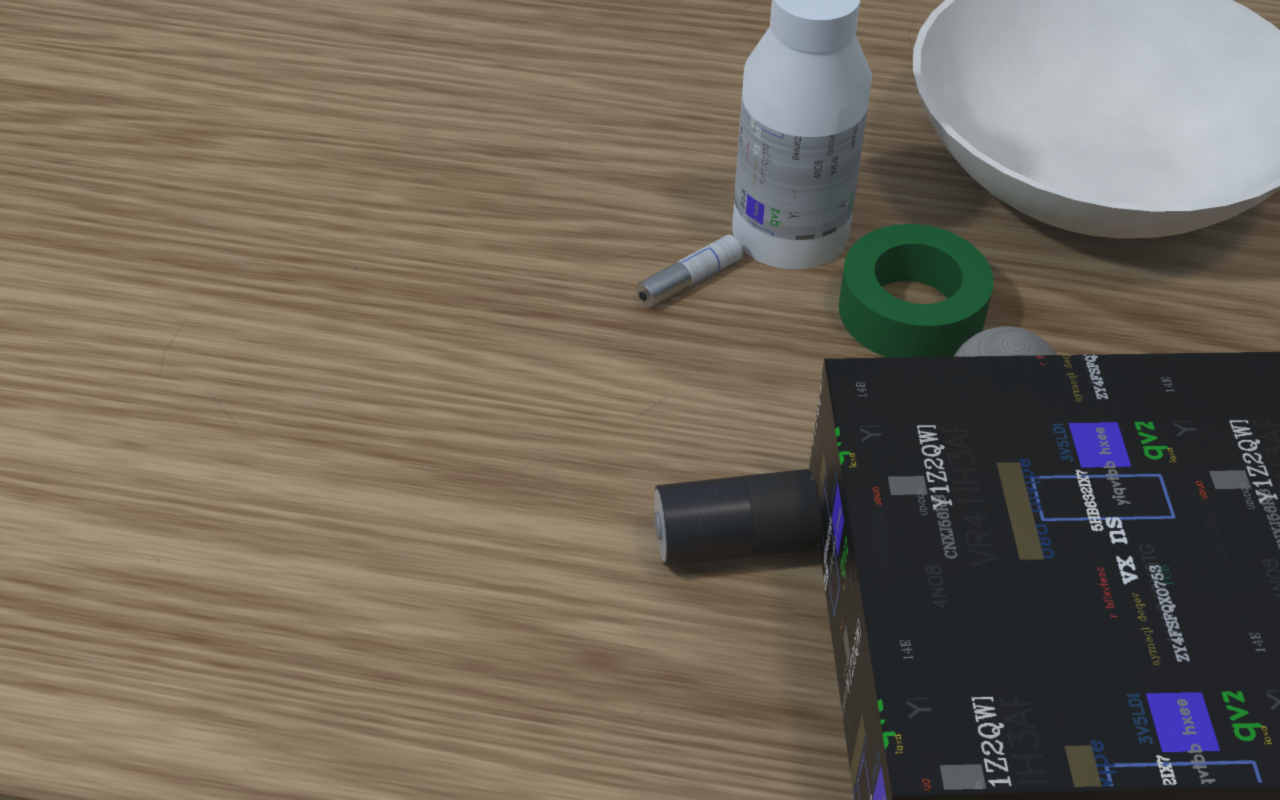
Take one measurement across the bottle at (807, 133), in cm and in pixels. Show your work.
Real size ≈ 4.5 cm
Opposite edges: (739, 127), (863, 138)
Size in pixels = √((863 − 739)² + (138 − 127)²) = 124 px
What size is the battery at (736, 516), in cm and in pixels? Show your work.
Real size ≈ 5.2 cm
Opposite edges: (655, 526), (820, 507)
Size in pixels = √((820 − 655)² + (526 − 507)²) = 166 px
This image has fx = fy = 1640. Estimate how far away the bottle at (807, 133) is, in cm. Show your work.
Depth = focal length × real size / size in pixels = 1640 × 4.5 / 124 = 59.5 cm
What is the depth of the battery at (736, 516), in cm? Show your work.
Depth = focal length × real size / size in pixels = 1640 × 5.2 / 166 = 51.4 cm
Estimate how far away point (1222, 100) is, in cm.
67.1
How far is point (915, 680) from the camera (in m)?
0.435
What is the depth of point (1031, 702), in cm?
43.1
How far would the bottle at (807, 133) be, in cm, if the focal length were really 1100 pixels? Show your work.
Depth = focal length × real size / size in pixels = 1100 × 4.5 / 124 = 39.9 cm
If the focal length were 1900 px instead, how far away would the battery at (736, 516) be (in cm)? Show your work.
Depth = focal length × real size / size in pixels = 1900 × 5.2 / 166 = 59.5 cm
